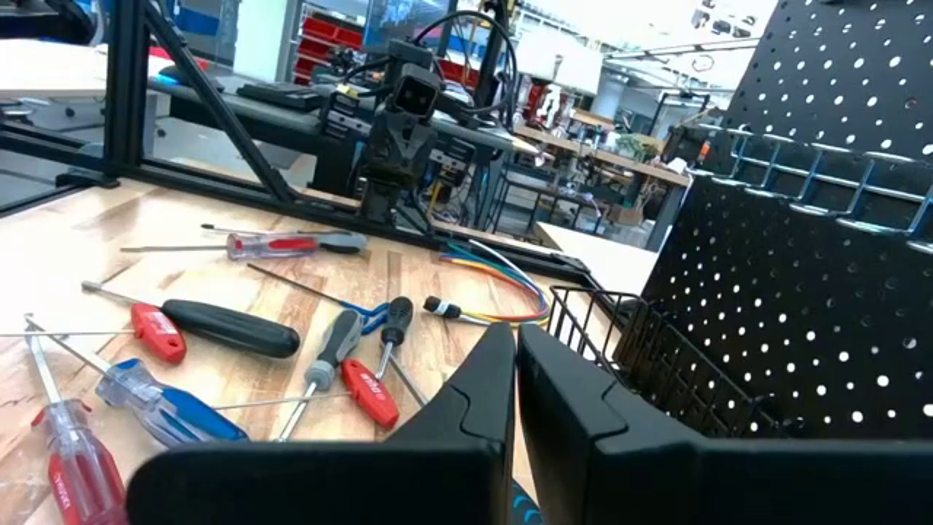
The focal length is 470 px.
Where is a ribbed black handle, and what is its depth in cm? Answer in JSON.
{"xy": [248, 333], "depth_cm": 36.1}
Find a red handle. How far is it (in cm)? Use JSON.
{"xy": [153, 327], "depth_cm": 34.1}
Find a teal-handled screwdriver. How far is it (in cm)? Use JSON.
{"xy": [180, 420], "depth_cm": 26.5}
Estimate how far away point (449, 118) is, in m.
1.119
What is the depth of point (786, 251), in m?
0.342
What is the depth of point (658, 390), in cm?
44.6
